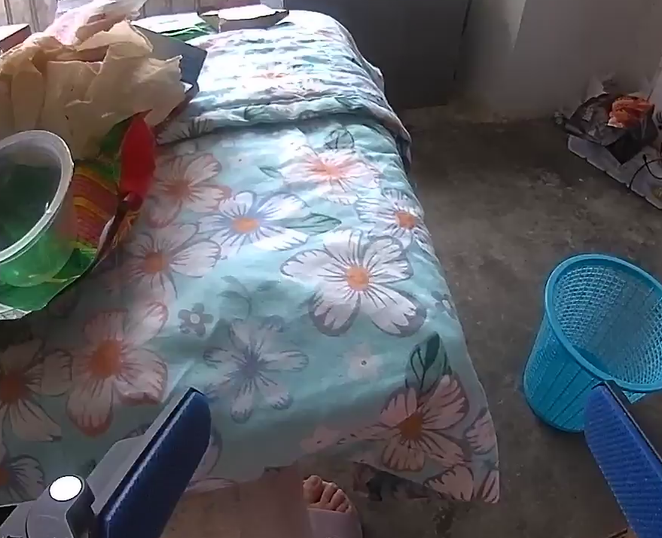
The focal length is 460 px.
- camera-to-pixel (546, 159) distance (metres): 1.219
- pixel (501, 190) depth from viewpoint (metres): 1.110
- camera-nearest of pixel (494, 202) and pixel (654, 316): pixel (654, 316)
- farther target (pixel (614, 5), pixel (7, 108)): pixel (614, 5)
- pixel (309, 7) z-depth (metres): 1.041
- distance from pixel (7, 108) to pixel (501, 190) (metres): 1.082
